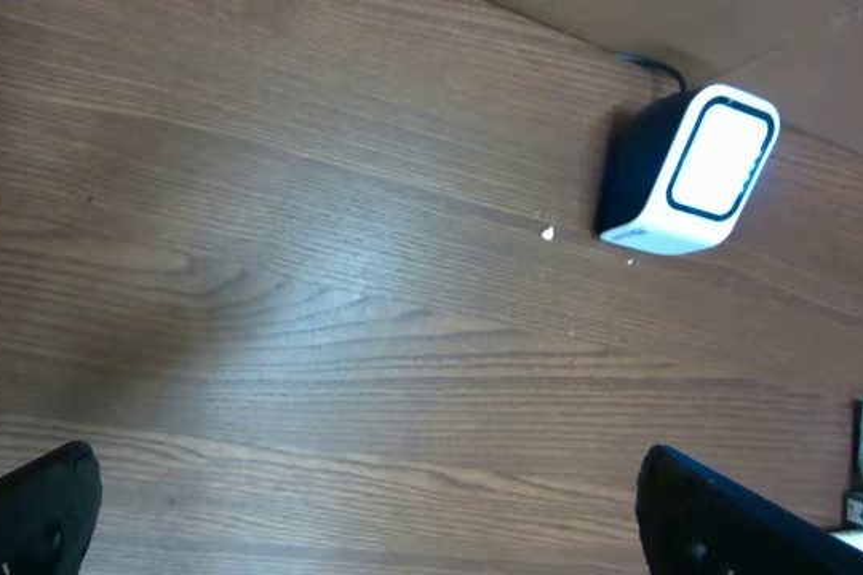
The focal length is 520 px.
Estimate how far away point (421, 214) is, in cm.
40.6
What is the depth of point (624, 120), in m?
0.459
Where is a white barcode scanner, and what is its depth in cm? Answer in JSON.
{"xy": [688, 157], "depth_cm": 38.3}
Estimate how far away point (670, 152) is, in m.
0.382
